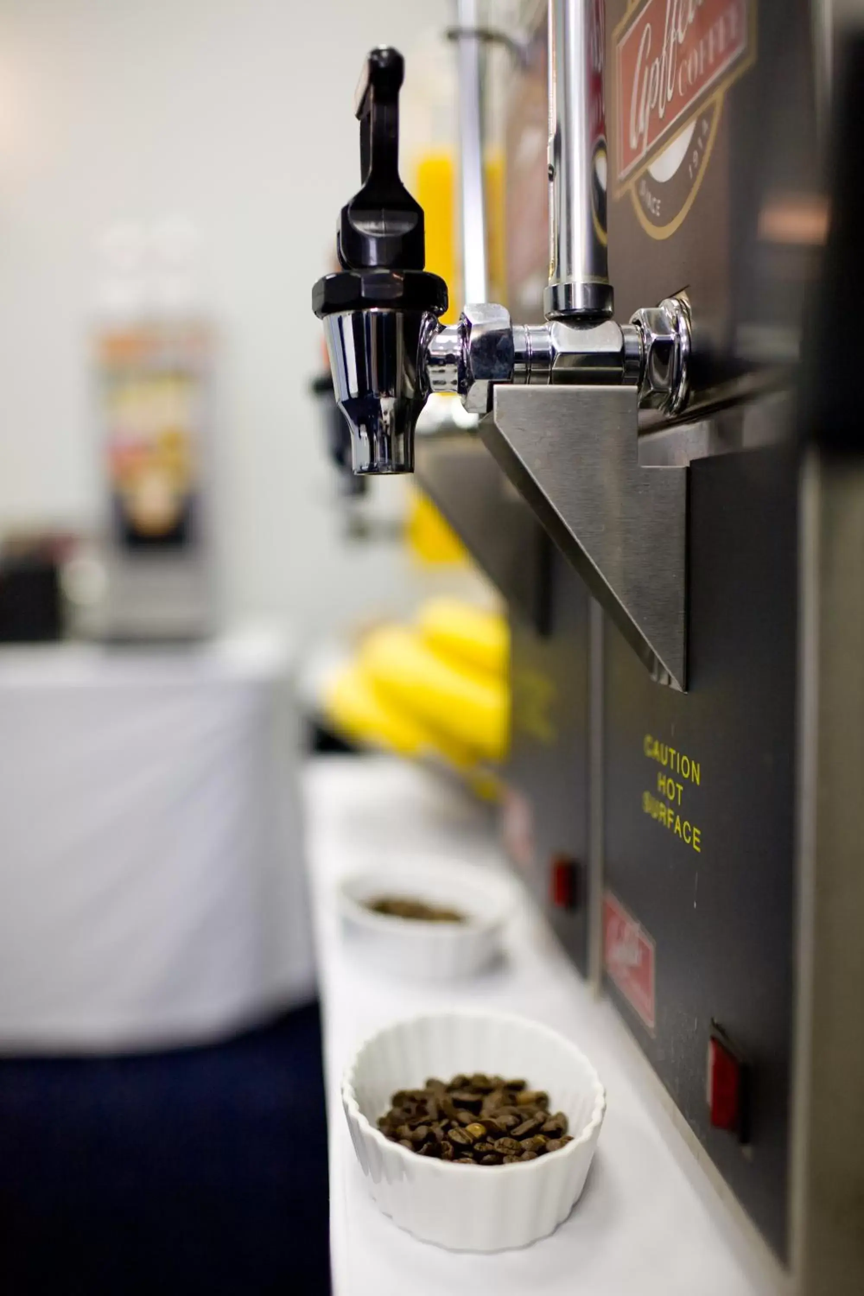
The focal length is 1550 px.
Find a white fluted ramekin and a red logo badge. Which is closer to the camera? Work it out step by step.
White fluted ramekin: at (471, 1186), depth ≈ 47.0 cm
Red logo badge: at (630, 958), depth ≈ 57.0 cm
Depths: 47.0 < 57.0
Answer: white fluted ramekin
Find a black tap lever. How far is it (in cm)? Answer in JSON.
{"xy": [379, 289], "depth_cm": 45.5}
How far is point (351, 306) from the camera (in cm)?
45.9
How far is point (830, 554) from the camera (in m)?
0.411
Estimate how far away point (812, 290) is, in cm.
40.7
